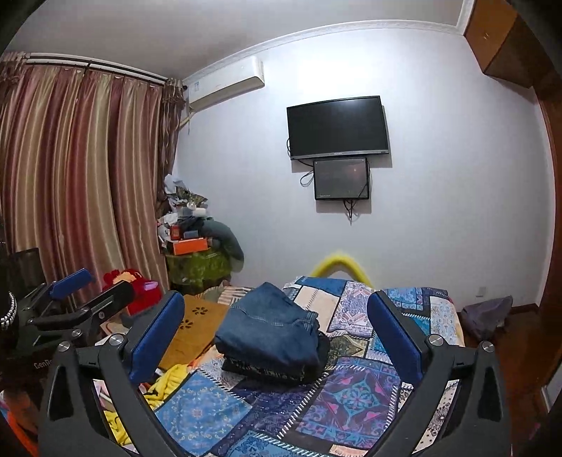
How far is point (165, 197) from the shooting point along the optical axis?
6.413ft

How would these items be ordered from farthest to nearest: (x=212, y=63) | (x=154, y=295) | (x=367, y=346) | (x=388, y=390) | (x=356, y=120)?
(x=212, y=63) → (x=356, y=120) → (x=154, y=295) → (x=367, y=346) → (x=388, y=390)

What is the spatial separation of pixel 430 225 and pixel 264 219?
4.248 feet

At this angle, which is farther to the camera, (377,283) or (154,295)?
(377,283)

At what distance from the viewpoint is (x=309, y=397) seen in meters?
0.375

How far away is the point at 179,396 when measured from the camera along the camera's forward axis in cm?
37.4

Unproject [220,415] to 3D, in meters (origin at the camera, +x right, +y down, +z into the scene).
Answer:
(-0.132, 0.420, 0.343)

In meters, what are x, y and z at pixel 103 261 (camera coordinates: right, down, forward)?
(-1.379, 0.253, 1.276)

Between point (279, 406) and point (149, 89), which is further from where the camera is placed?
point (149, 89)

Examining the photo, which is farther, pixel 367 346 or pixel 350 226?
pixel 350 226

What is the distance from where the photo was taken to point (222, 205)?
6.315 ft

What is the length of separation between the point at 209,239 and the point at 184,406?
1401 millimetres

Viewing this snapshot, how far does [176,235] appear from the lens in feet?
5.370

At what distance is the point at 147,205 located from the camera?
5.431 ft

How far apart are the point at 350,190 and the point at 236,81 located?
135.0 centimetres

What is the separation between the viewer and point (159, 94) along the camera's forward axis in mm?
1724

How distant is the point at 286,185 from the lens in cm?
166.9

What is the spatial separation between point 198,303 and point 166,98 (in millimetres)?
2080

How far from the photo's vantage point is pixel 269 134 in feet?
5.445

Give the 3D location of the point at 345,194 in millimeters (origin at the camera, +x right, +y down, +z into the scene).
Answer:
(442, -233, 1433)

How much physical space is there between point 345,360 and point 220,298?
2.902ft

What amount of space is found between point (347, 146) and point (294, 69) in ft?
2.768

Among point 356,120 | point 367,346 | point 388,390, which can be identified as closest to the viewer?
point 388,390
